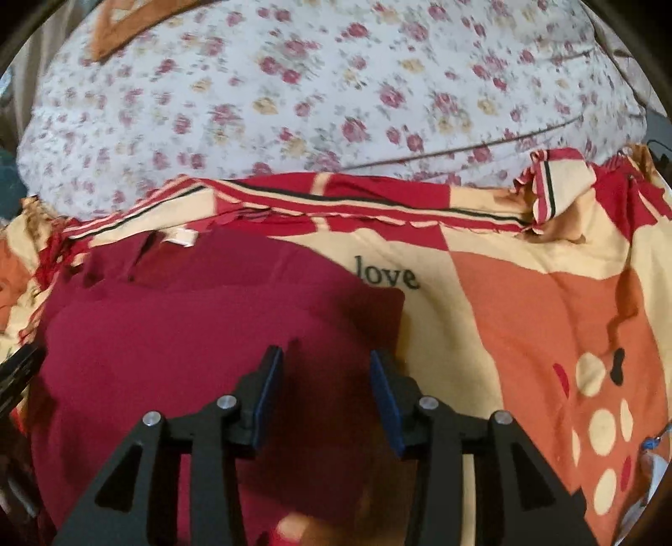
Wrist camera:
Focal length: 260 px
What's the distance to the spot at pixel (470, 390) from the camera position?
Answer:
About 132 millimeters.
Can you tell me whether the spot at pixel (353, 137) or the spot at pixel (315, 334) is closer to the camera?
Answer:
The spot at pixel (315, 334).
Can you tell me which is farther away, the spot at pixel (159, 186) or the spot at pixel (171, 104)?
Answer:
The spot at pixel (159, 186).
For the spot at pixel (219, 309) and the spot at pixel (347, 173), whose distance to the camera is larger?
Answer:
The spot at pixel (347, 173).
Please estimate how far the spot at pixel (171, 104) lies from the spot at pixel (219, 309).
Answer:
About 301 millimeters.
